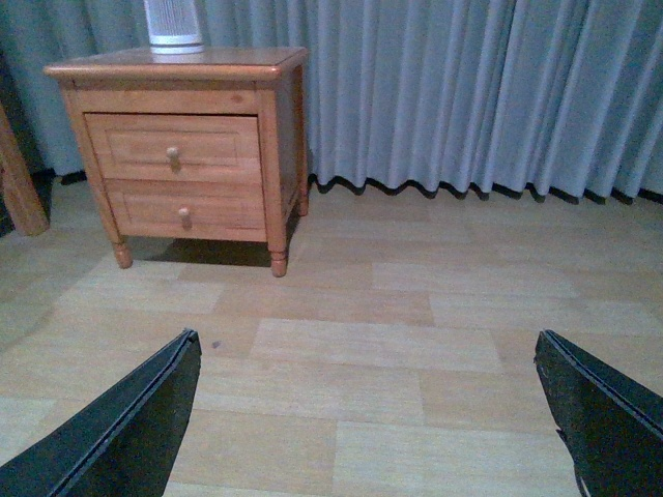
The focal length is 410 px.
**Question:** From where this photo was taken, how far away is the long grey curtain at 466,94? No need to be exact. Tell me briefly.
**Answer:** I'd estimate 1295 mm.

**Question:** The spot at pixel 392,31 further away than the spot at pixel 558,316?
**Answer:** Yes

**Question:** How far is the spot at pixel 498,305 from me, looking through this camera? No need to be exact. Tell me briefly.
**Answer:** 970 mm.

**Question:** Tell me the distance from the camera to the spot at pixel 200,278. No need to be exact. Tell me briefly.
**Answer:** 1063 mm.

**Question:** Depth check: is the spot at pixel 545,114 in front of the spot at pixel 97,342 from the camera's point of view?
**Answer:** No

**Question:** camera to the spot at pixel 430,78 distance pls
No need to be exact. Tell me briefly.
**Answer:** Maybe 1281 mm.

